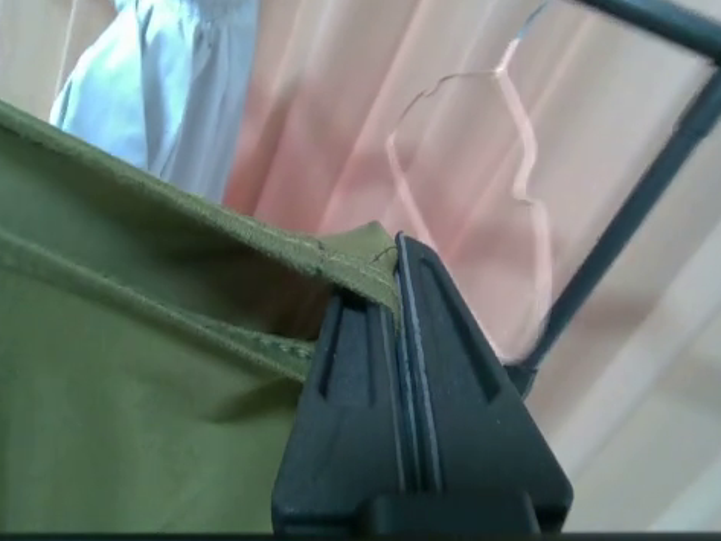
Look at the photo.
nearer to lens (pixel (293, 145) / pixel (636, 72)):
Pixel (636, 72).
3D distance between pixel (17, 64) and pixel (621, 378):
1108 millimetres.
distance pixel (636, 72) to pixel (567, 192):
170 millimetres.
